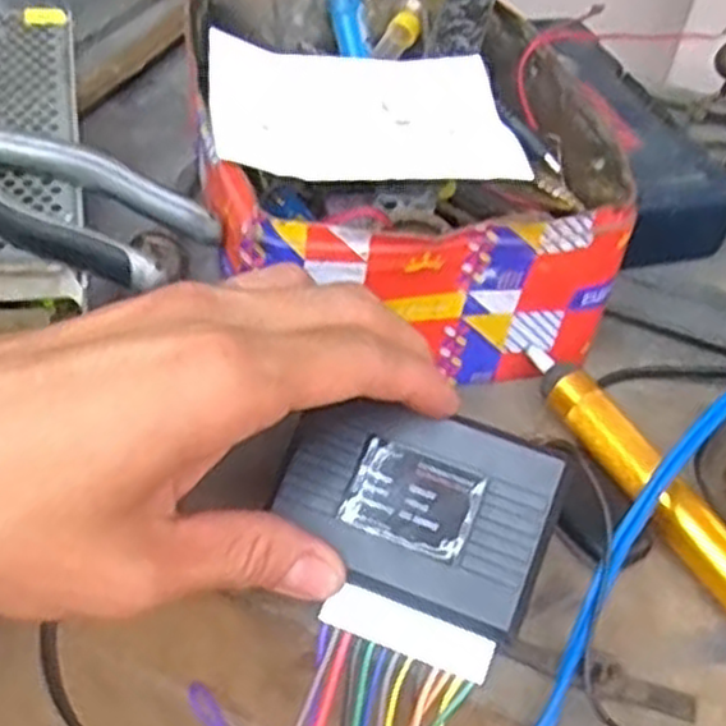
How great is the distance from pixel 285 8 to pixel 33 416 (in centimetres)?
33.6

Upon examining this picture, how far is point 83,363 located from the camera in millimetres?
226

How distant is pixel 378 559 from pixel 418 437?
1.55 inches

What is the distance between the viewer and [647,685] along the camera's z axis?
11.66 inches

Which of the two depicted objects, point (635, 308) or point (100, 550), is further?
point (635, 308)

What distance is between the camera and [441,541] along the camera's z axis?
286 mm

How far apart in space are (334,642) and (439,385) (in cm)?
8.4

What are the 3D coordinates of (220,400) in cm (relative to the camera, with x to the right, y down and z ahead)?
(-3.4, 0.9, 22.7)

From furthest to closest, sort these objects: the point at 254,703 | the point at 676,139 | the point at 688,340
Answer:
the point at 676,139, the point at 688,340, the point at 254,703

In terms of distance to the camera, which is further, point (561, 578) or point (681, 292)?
point (681, 292)

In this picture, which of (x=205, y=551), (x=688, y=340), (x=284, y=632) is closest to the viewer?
(x=205, y=551)

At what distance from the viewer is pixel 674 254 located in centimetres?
46.4

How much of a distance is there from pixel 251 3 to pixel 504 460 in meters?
0.30

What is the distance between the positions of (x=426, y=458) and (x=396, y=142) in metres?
0.14

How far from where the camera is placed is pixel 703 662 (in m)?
0.31

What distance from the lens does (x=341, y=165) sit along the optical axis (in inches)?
13.89

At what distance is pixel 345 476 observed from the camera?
295 mm

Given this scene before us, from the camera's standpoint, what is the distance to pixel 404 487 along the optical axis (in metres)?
0.29

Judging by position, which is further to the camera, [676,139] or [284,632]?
[676,139]

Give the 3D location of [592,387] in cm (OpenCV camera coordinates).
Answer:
(8.6, 0.9, 35.7)

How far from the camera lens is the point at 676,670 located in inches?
11.99

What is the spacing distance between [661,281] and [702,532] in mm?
160

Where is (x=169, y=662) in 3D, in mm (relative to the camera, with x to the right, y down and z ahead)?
(-72, 112, 356)
